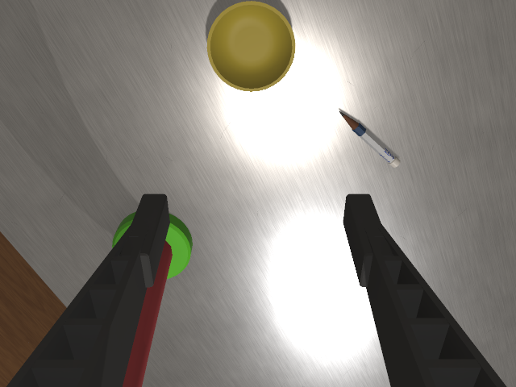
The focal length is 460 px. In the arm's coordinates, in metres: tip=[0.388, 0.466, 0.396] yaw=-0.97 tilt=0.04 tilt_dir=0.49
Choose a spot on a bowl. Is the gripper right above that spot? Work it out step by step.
Bowl: at (251, 46)
Spot straight below the gripper: (254, 39)
Error right in the picture ≈ -0.004 m
Error up in the picture ≈ -0.006 m
Picture right, in the arm's axes = (cos(yaw), sin(yaw)) = (cos(-0.97), sin(-0.97)) = (0.565, -0.825)
Picture up, in the arm's axes = (-sin(yaw), cos(yaw)) = (0.825, 0.565)
Move = error right * picture right + error up * picture up = -0.004 * (0.565, -0.825) + (-0.006) * (0.825, 0.565) = (-0.007, 0.000) m
New position = tip + move = (0.388, 0.466) + (-0.007, 0.000) = (0.381, 0.466) m
Distance to move = sqrt((-0.007)^2 + 0.000^2) = 0.007 m
Lined up (within 0.02 m)? 0.007 < 0.02, so yes
